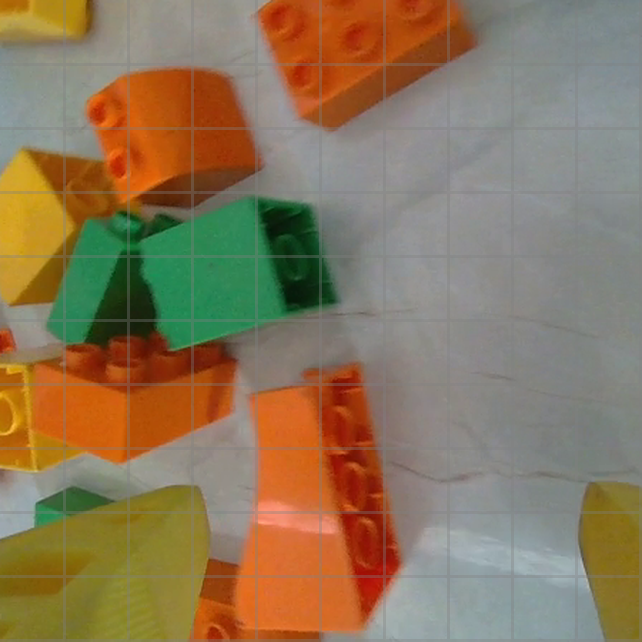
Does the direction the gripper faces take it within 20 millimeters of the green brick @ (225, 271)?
No.
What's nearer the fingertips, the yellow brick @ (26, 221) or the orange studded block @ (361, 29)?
orange studded block
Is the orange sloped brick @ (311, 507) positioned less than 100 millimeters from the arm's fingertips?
Yes.
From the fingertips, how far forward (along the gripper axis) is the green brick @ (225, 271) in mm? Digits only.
63
